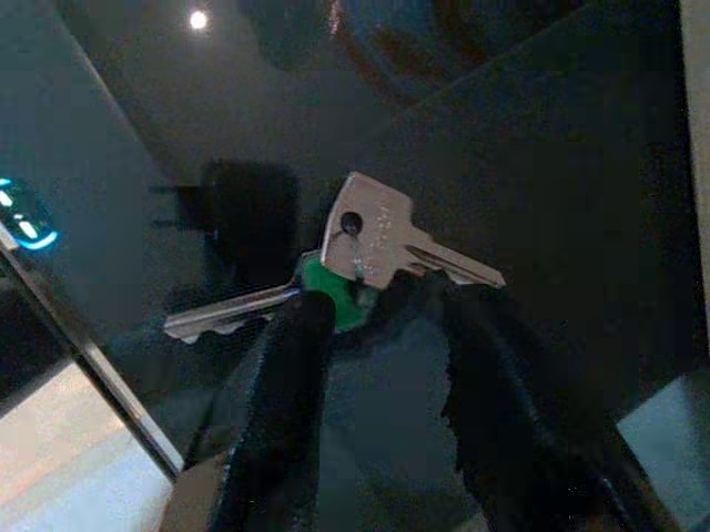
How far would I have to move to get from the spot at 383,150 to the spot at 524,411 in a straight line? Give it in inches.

2.8

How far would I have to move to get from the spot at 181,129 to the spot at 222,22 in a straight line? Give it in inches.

1.0

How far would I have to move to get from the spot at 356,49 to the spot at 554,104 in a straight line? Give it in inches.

2.2

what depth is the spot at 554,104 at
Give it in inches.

4.8

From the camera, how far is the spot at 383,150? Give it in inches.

4.4

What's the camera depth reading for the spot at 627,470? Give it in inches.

2.2

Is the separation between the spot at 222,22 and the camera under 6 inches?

yes

